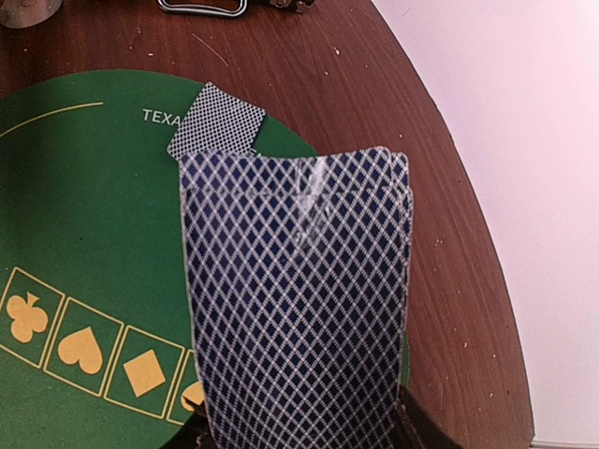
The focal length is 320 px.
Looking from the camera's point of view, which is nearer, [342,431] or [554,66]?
[342,431]

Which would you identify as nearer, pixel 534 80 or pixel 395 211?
pixel 395 211

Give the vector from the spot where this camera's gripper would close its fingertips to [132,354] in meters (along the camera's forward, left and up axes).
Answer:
(0.085, 0.115, -0.034)

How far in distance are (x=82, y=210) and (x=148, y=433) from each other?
0.528 feet

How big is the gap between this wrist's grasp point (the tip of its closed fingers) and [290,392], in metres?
0.03

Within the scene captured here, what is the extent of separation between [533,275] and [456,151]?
234mm

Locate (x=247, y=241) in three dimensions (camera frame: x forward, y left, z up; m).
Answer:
(0.071, 0.013, -0.005)

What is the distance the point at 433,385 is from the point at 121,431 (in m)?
0.31

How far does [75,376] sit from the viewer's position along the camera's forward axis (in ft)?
0.50

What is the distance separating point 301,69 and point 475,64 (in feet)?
0.93

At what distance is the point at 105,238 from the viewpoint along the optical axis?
7.45 inches

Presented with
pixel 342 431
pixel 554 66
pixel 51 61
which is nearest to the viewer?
pixel 342 431

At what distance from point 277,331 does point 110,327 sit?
167 mm

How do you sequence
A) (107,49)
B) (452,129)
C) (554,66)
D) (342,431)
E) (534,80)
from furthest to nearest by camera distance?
(452,129), (534,80), (554,66), (107,49), (342,431)

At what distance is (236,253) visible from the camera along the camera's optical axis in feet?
0.23

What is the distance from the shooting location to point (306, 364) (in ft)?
0.23

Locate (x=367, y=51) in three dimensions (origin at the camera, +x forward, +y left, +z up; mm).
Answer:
(412, -93, 248)

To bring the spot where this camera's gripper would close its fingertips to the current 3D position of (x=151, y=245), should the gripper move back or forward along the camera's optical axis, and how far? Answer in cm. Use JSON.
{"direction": "forward", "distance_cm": 11.3}

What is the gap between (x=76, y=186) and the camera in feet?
0.61

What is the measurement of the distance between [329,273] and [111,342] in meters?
0.18

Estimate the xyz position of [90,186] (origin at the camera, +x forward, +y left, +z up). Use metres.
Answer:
(0.191, 0.153, 0.025)

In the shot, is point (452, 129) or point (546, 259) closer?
point (546, 259)

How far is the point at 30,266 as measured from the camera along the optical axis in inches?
6.15

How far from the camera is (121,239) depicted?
19.5cm

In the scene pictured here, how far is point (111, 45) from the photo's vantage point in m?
0.23

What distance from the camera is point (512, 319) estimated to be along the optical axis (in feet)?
1.40

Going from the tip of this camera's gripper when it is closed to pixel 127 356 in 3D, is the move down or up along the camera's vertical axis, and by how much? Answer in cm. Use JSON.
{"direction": "down", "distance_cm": 3.5}
